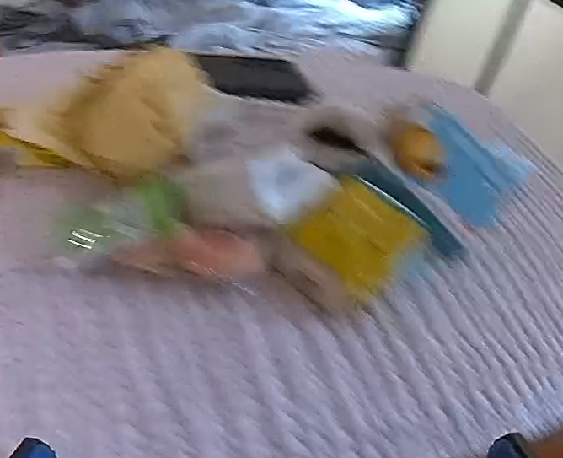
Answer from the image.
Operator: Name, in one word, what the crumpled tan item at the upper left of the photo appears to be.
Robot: Paper
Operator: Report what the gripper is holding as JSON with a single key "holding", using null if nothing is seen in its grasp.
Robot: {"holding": null}
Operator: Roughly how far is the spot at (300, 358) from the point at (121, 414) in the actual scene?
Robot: 0.081 m
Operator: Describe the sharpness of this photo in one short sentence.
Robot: The photo is noticeably blurry, as if the camera was moving.
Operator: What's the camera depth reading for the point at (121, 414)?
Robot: 0.180 m
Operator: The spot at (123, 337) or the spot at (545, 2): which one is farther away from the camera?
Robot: The spot at (545, 2)
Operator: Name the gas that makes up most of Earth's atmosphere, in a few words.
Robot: Nitrogen
